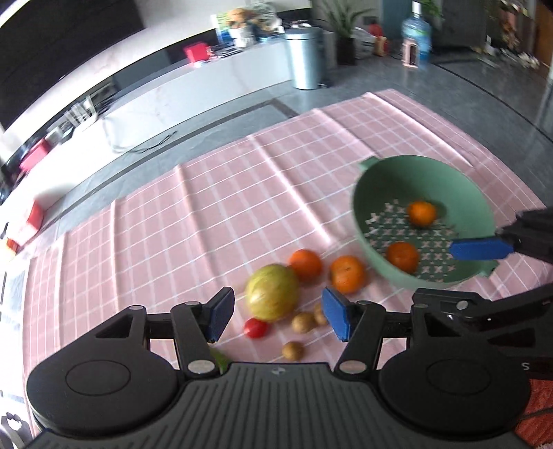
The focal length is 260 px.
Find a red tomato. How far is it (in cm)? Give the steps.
Location: (256, 327)
Endpoints: (244, 324), (266, 333)
Span in pixels = √((266 - 244)² + (333 - 324)²) = 24 px
True span ≈ 2.8 cm
Depth = focal length × true span / span in pixels = 260 × 2.8 / 24 = 30.3 cm
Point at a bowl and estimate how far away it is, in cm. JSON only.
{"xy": [380, 187], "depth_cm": 33.9}
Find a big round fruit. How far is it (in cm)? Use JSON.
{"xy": [272, 292], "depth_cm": 26.7}
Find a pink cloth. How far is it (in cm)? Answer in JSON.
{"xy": [214, 193], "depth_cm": 44.6}
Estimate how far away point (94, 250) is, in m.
0.42
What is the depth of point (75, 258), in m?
0.42
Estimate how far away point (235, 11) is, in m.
1.18
